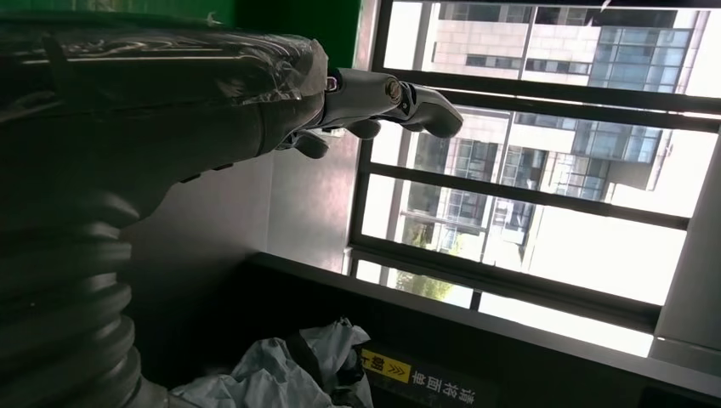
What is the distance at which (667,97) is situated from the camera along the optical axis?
2143mm

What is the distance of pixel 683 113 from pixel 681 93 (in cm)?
11.9

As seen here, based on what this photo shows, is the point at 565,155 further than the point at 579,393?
Yes

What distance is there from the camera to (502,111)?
251.5 centimetres

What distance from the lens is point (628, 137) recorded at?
224.4cm

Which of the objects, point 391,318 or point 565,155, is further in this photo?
point 565,155

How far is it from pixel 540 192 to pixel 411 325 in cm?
240.8

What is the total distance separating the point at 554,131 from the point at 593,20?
69.6 centimetres

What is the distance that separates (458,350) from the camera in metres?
0.369

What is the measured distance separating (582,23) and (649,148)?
34.50 inches

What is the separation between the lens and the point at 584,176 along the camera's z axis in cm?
236.8

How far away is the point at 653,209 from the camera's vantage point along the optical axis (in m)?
2.242

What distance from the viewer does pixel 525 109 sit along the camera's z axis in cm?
245.2

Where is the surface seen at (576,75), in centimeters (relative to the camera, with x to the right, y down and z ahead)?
(137.0, -83.2, 232.7)

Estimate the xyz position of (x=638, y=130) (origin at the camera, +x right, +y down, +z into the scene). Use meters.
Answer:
(1.690, -0.457, 2.222)

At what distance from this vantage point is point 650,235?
7.468 ft
